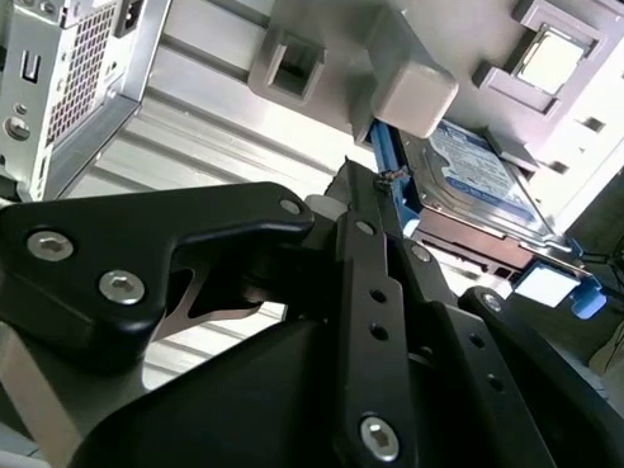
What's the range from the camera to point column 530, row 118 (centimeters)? I'd say 35.4 cm.
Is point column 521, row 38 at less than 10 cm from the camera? no
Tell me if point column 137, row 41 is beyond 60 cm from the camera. no
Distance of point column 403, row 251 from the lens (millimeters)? That's 123 mm.
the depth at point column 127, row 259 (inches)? Depth: 3.1 in.
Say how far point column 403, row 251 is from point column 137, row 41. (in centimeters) It comes to 27.4 cm.
